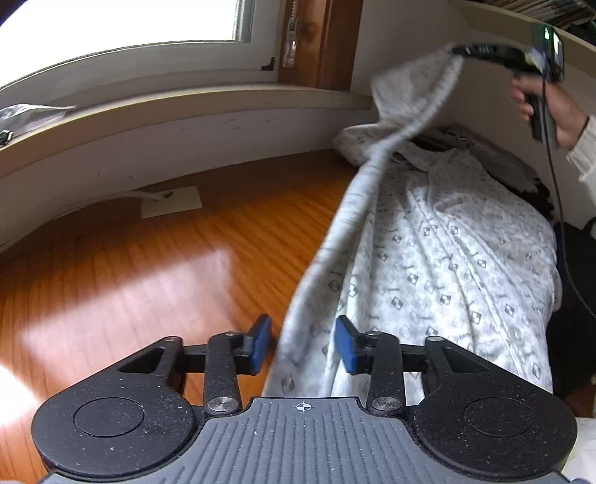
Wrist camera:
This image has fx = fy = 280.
Input: How far away does the point at (81, 154) sit from the point where this was shot?
Output: 216 mm.
Input: What depth would a depth sensor at the camera report for the point at (276, 403)?
Output: 62 mm.
Input: how far is the point at (81, 154) from the point at (528, 377) in real life
Output: 447 mm.
Input: Compute the depth of the point at (165, 74) in camera coordinates.
Output: 301 mm.
Input: How long would a straight line from the point at (276, 403) to the point at (249, 247) be?
Output: 176 mm.
